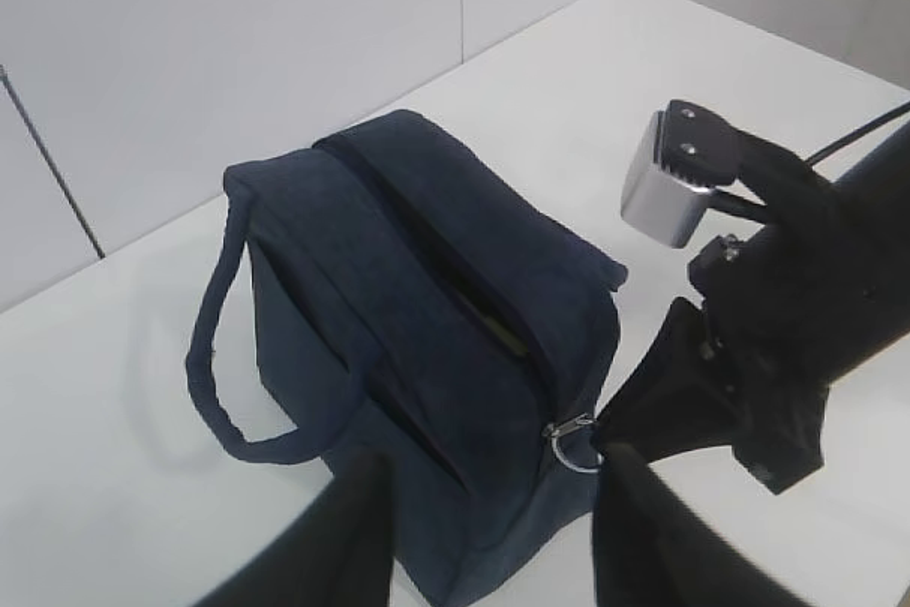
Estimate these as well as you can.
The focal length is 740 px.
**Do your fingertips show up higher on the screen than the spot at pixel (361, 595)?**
Yes.

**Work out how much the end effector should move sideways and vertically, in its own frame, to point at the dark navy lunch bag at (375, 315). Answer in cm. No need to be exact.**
The gripper should go 5 centimeters left and 4 centimeters down.

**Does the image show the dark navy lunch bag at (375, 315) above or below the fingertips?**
The dark navy lunch bag at (375, 315) appears above the fingertips in the image.

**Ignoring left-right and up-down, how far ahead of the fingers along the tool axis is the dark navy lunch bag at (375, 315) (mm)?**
I'd say 178 millimeters.

